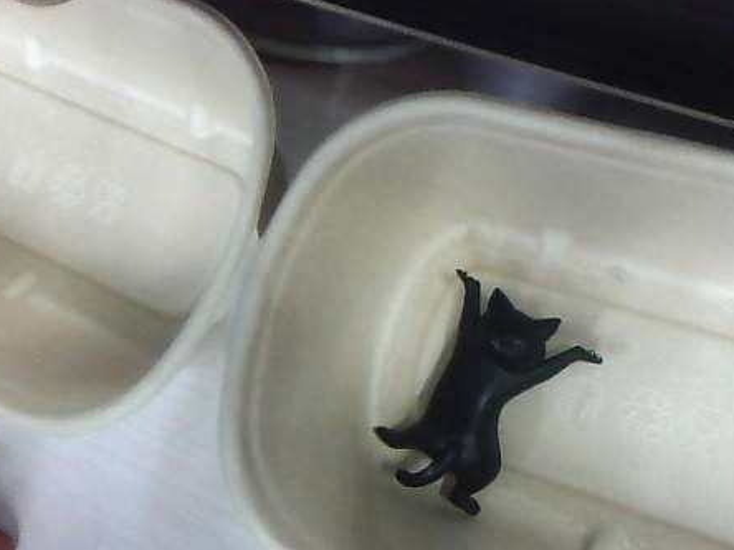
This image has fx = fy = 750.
Q1. Is the spot at (534,205) more in the foreground than the spot at (275,175)?
A1. Yes

Q2. distance from camera to the black doll at pixel (480,395)?
A2. I'd estimate 18.9 centimeters.

Q3. Tell me the distance from the viewpoint to the spot at (711,203).
A3. The spot at (711,203) sits about 15.8 centimeters away.

Q4. How far does the spot at (344,364) lie from the point of view of this shot?
A4. The depth is 20.2 centimeters.

Q5. Find which of the spot at (285,172) and the spot at (693,91) lies farther from the camera.
A5. Probably the spot at (285,172).

Q6. I want to know how far the spot at (544,474) is from the camera.
A6. I'd estimate 19.5 centimeters.

Q7. how far between the spot at (544,474) and the black doll at pixel (480,395)
A7. approx 3.0 centimeters

